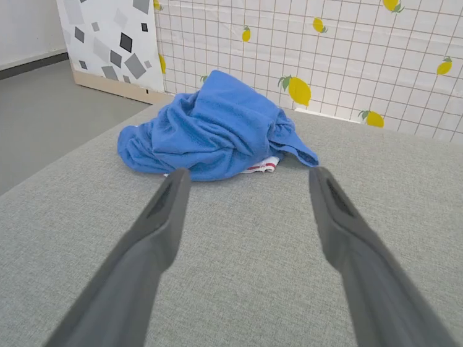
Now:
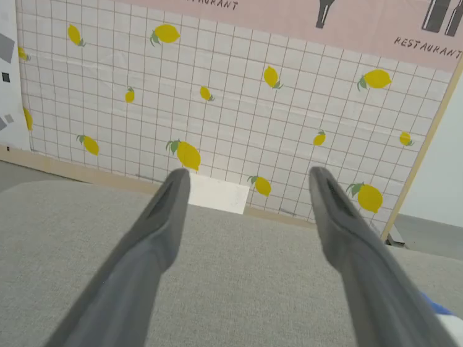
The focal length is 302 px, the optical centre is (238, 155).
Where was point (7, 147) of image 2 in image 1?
[146, 90]
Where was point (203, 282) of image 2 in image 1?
[326, 157]
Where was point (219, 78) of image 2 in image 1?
[333, 7]
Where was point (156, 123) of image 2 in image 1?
[269, 60]
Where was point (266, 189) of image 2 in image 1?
[379, 123]
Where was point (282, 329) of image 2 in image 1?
[400, 192]
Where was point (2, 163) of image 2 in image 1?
[142, 104]
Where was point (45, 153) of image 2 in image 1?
[174, 93]
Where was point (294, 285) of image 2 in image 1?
[412, 167]
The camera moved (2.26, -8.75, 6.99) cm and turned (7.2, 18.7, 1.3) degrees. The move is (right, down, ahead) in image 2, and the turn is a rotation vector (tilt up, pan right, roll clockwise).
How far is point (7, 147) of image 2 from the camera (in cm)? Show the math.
In image 1: (146, 90)
Lens distortion: too large to triangulate
Depth by eye ≈ 106.3 cm
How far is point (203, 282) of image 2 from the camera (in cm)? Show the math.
In image 1: (326, 157)
Lens distortion: small
Without the rotation = (326, 157) rotated by (-7.2, -18.7, -1.3) degrees = (226, 194)
Parallax in y = 194 - 282 = -88 px
Pixels from centre = 194 - 155 = 39 px
Depth = (focal length × move down - pixels from centre × move ahead) / parallax = (302 × (-8.75) - 39 × 6.99) / (-88) = (-2642.5 - 272.61) / (-88) = -2915.11 / (-88) = 33.1 cm
